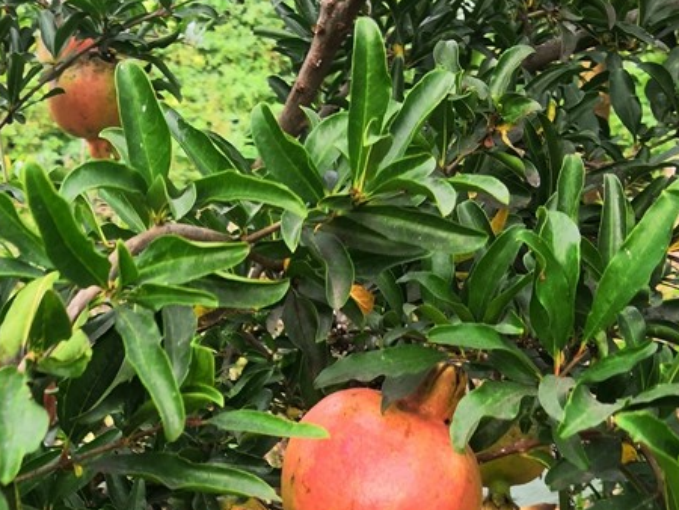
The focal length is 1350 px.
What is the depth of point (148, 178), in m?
0.604
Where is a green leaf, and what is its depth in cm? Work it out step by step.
Location: (367, 97)
Endpoints: (356, 190), (371, 20)
Span in the image = √((371 - 356)² + (190 - 20)²) = 171 px
True span ≈ 7.7 cm
Distance from the camera = focal length · true span / span in the image = 1350 · 7.7 / 171 = 60.8 cm
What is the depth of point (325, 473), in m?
0.622
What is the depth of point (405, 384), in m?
0.627
